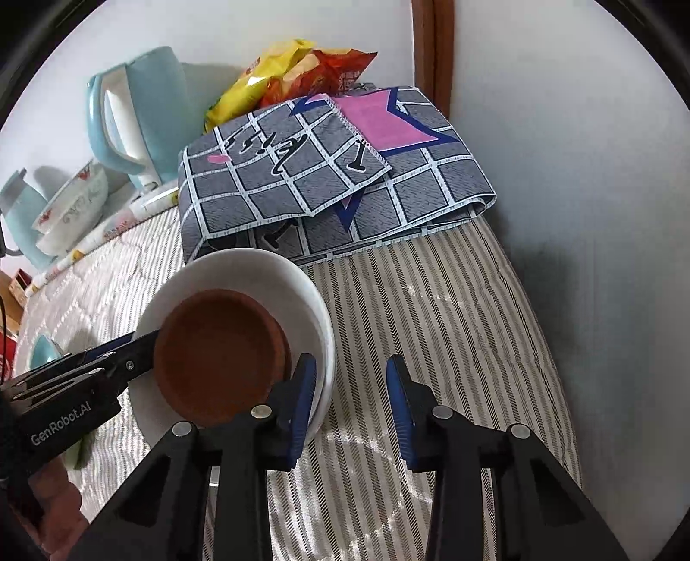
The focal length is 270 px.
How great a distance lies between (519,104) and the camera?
0.212 m

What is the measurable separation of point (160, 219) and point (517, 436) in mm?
376

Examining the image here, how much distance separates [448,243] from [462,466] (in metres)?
0.175

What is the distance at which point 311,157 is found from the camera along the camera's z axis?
0.681ft

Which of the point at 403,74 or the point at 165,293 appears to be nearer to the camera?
the point at 165,293

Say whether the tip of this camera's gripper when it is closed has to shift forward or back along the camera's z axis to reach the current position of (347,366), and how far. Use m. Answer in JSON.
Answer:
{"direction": "forward", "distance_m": 0.031}

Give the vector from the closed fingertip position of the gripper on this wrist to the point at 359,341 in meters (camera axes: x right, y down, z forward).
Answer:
(0.005, -0.007, 0.038)

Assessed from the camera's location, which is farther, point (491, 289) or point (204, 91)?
point (204, 91)

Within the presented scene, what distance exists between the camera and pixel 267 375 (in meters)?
0.117

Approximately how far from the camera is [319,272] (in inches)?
7.63

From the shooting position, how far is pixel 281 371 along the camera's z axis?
115 millimetres

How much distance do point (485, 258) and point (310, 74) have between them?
23.7 centimetres

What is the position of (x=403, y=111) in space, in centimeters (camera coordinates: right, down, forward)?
(4.9, -17.0, 20.1)

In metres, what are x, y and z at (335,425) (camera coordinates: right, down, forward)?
(-0.009, 0.077, 0.142)

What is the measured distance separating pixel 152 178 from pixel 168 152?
0.039 metres

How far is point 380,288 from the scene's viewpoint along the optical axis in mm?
186

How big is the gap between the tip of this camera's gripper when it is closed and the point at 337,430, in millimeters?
45

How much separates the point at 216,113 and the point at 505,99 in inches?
14.91

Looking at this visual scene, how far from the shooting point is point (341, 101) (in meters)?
0.202

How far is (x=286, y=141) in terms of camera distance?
208 millimetres

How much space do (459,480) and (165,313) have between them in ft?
0.530

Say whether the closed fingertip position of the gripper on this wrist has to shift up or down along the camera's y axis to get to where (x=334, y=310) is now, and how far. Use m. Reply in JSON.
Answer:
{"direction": "up", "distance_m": 0.026}

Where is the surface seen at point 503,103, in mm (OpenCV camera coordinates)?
(201, -250, 238)

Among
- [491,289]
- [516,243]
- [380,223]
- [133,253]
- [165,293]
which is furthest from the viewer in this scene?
[516,243]

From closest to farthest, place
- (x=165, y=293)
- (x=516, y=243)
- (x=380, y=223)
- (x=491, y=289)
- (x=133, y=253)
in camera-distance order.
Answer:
(x=165, y=293)
(x=491, y=289)
(x=380, y=223)
(x=133, y=253)
(x=516, y=243)

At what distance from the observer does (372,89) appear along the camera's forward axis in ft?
0.758

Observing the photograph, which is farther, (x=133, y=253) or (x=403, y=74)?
(x=403, y=74)
